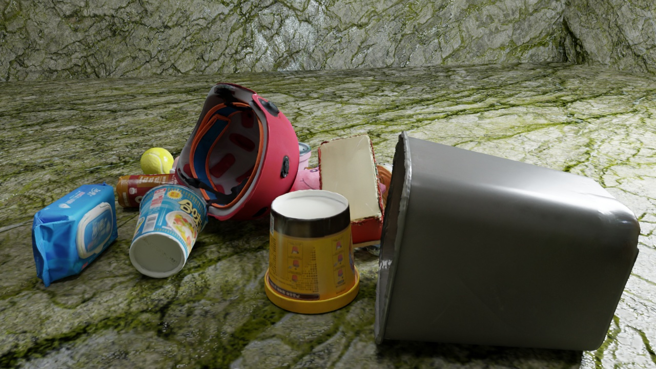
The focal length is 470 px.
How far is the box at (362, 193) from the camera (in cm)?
68.2
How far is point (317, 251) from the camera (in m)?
0.513
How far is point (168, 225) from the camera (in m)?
0.593
